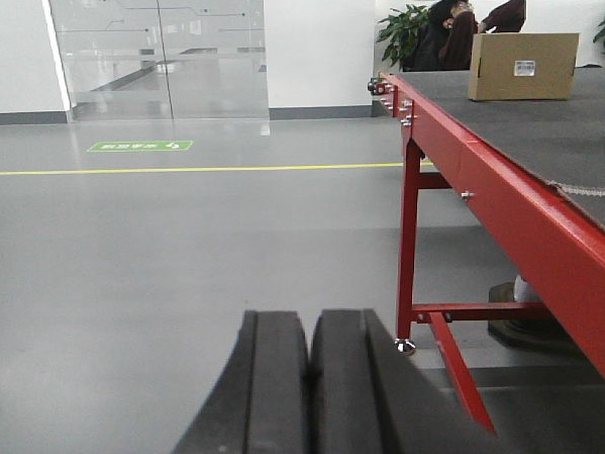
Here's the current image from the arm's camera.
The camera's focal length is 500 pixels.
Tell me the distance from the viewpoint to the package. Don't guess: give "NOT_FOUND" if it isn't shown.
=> 118.7 centimetres.
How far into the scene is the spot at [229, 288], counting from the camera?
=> 187.5 centimetres.
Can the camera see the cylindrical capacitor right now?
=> Nope.
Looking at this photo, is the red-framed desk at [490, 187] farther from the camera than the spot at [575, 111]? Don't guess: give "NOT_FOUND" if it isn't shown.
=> Nope.
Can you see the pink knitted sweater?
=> Nope.
